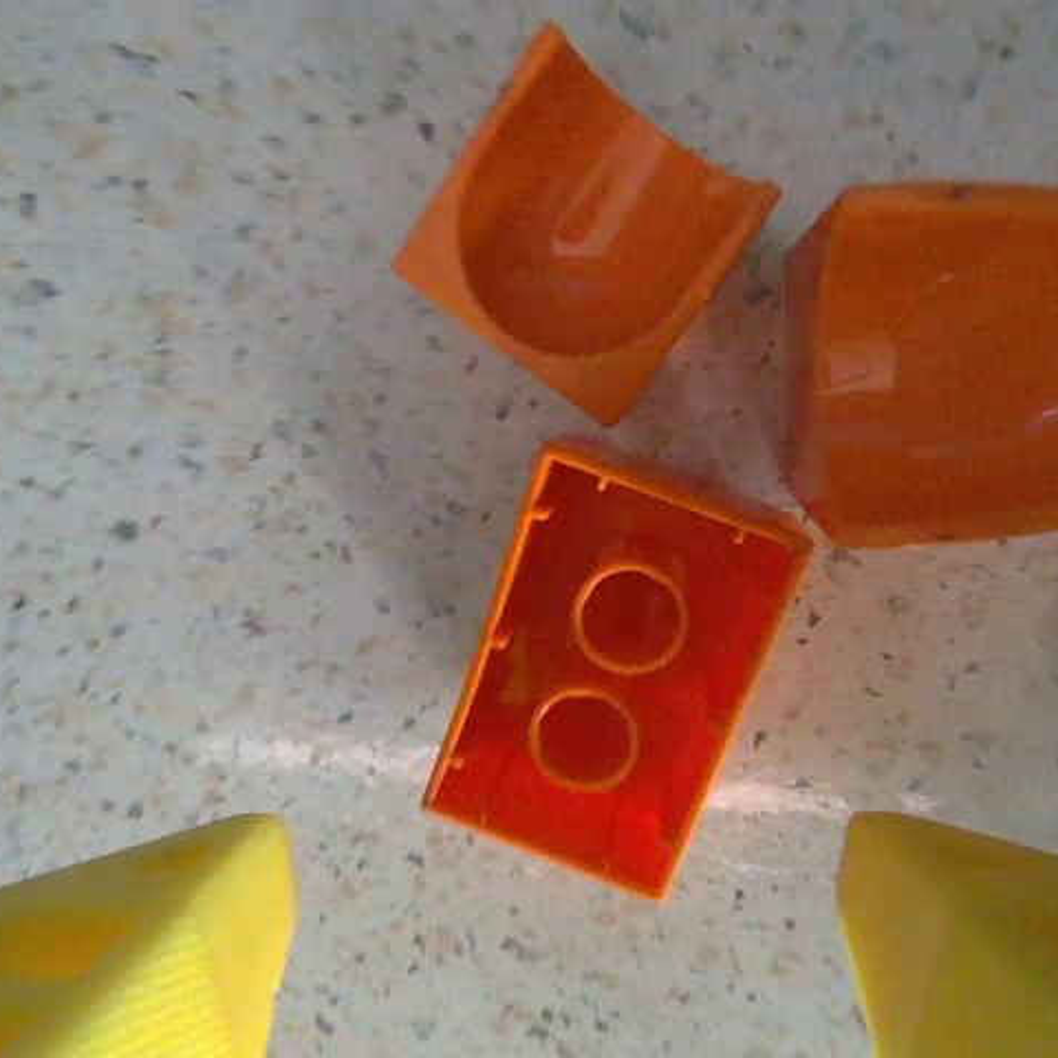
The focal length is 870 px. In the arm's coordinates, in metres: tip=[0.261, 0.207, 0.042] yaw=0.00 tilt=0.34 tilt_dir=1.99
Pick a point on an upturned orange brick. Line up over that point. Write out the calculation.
Upturned orange brick: pixel (613, 666)
Where the gripper would land: (578, 807)
Gap right in the image ≈ 0.005 m
Gap up in the image ≈ 0.018 m
Image right, in the arm's axes = (cos(yaw), sin(yaw)) = (cos(0.00), sin(0.00)) = (1.000, 0.000)
Image up, in the arm's axes = (-sin(yaw), cos(yaw)) = (0.000, 1.000)
Move = gap right × image right + gap up × image up = 0.005 × (1.000, 0.000) + 0.018 × (0.000, 1.000) = (0.005, 0.018) m
Goal = tip + move = (0.261, 0.207) + (0.005, 0.018) = (0.266, 0.225) m
Distance to move = √(0.005² + 0.018²) = 0.019 m
Lined up before moving (within 0.02 m)? 0.019 < 0.02, so yes
